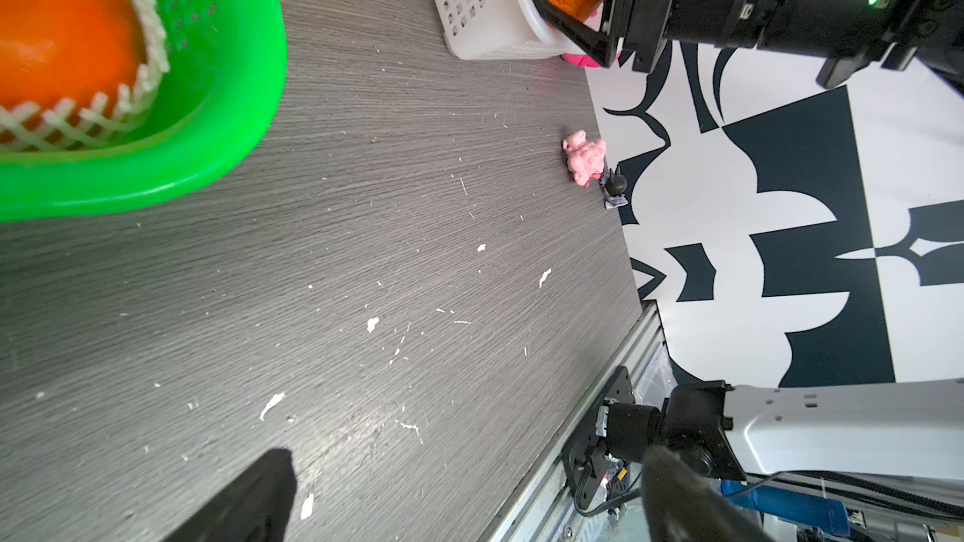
measured fingertip distance to the green basket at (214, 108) - 127 mm.
